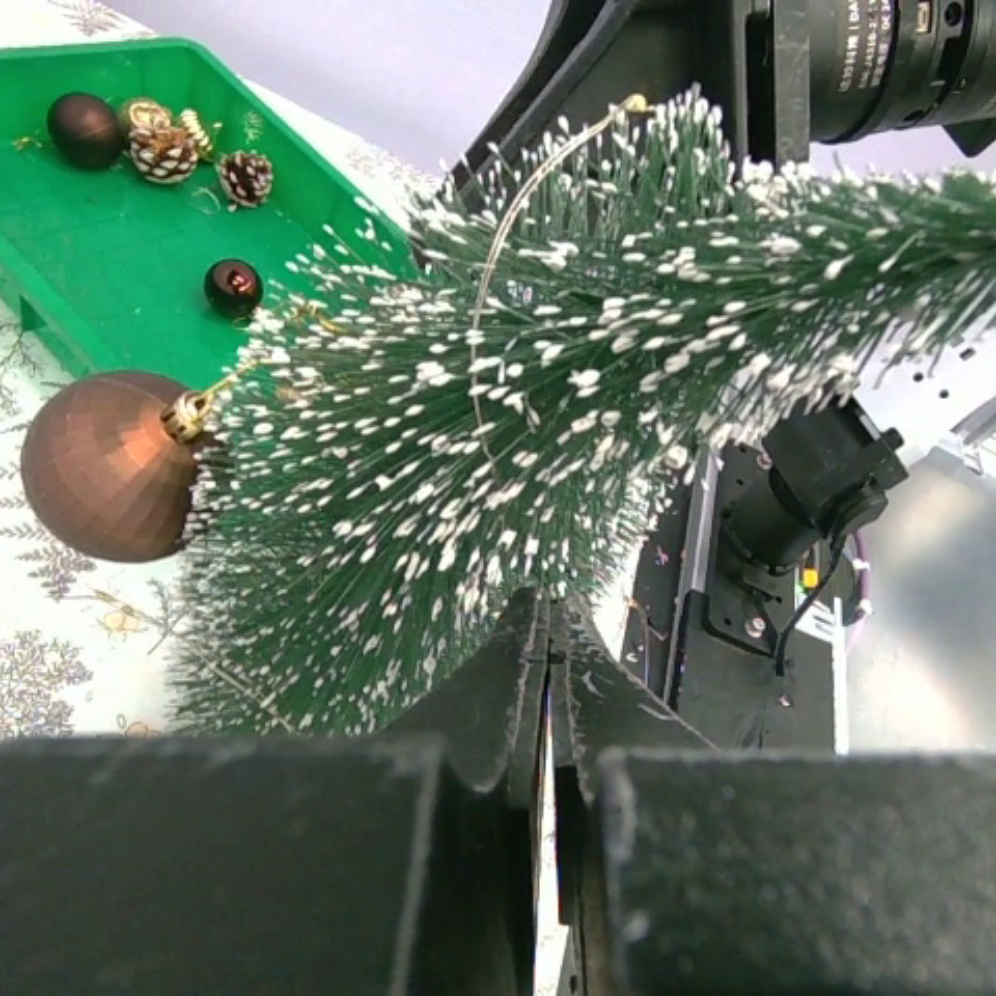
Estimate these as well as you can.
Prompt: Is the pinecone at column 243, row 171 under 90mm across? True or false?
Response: True.

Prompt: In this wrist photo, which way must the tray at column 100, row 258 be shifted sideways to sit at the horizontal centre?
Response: Right.

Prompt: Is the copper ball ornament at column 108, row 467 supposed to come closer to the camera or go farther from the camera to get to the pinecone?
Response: Farther.

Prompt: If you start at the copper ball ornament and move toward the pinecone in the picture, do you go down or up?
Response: Up.

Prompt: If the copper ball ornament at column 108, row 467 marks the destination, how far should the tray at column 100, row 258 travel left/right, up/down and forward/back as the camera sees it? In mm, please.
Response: 201mm right, 156mm down, 349mm back.

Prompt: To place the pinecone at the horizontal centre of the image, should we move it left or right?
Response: Right.

